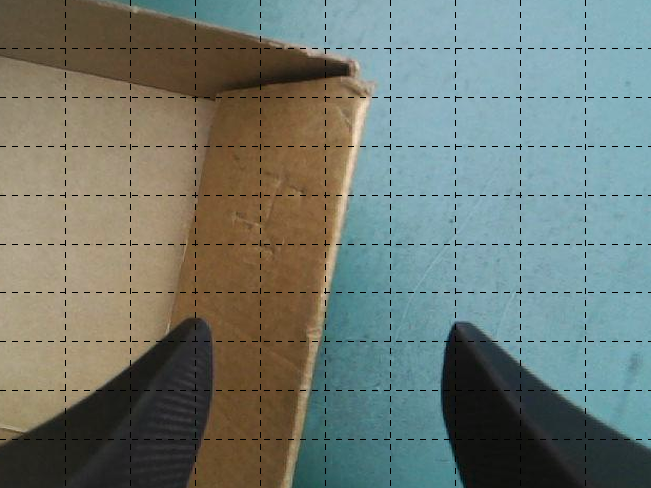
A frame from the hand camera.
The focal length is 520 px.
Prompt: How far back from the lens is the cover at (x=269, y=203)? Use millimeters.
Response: ~182 mm.

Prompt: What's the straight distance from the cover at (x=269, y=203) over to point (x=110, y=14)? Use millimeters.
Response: ~77 mm.

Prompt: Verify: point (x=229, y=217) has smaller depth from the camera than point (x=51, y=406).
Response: Yes.

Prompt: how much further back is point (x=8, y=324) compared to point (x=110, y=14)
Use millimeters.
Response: ~91 mm.

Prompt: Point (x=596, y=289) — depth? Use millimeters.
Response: ~267 mm.

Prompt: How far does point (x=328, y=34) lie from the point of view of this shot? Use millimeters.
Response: ~254 mm.

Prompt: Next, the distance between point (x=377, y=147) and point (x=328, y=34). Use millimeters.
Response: ~61 mm.

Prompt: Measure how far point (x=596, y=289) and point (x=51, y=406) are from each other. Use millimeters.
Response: ~274 mm.

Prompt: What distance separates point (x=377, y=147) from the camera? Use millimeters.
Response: ~258 mm.

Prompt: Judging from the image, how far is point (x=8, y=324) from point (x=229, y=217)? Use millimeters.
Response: ~130 mm.

